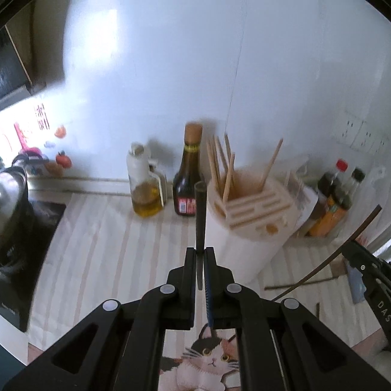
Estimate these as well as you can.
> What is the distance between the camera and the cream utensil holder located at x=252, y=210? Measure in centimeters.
24.8 centimeters.
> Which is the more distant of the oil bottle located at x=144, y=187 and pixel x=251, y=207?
The oil bottle located at x=144, y=187.
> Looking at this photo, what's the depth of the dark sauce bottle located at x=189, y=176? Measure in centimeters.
38.5 centimeters.
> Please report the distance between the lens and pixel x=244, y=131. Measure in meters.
0.372 meters.
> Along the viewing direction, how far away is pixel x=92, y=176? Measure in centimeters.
47.8 centimeters.
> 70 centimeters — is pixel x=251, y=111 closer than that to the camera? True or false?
True.
